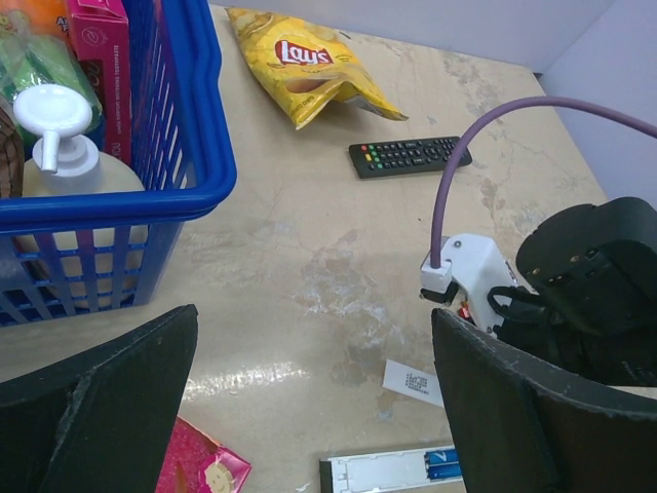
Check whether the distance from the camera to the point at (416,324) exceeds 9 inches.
Yes.
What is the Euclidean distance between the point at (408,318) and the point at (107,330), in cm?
About 28.8 centimeters.
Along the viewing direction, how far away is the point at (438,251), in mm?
About 286 millimeters.
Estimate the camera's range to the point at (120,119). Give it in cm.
About 32.6 centimeters.
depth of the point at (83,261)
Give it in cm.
About 21.8 centimeters.
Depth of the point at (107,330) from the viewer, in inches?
About 12.7 inches.
